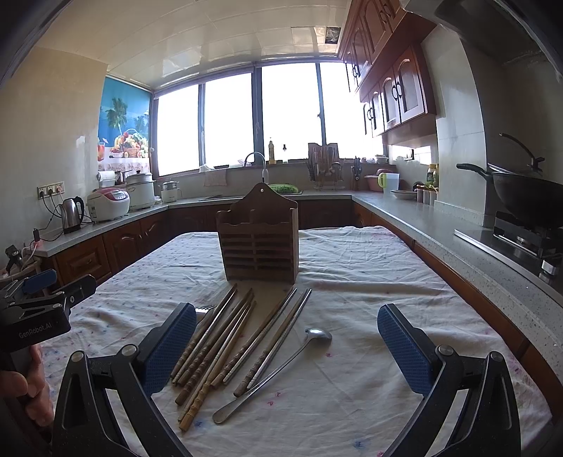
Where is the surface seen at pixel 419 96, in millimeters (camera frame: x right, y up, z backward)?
(634, 686, -708)

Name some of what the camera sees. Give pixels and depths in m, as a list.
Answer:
- long-handled steel spoon [278, 369]: 0.204 m
- wooden utensil holder [259, 243]: 0.387 m
- fork [205, 309]: 0.319 m
- bench [369, 281]: 0.378 m

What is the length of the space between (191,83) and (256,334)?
8.920 feet

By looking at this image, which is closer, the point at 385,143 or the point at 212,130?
the point at 385,143

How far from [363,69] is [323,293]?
160.6 centimetres

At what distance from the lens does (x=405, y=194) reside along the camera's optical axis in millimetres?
1138

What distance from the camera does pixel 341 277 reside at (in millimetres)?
403

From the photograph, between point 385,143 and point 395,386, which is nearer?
point 395,386

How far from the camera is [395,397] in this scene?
147 mm

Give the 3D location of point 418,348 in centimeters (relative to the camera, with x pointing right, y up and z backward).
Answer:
(5.1, -4.1, -6.5)

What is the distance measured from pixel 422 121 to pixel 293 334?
3.902 feet

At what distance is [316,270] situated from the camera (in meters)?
0.44

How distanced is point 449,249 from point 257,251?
0.39 metres

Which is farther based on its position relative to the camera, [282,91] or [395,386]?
[282,91]

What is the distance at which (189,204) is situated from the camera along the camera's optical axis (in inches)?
60.30

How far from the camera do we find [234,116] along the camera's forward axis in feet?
6.54

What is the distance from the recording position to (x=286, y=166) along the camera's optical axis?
189.7cm

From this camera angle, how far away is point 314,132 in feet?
6.44
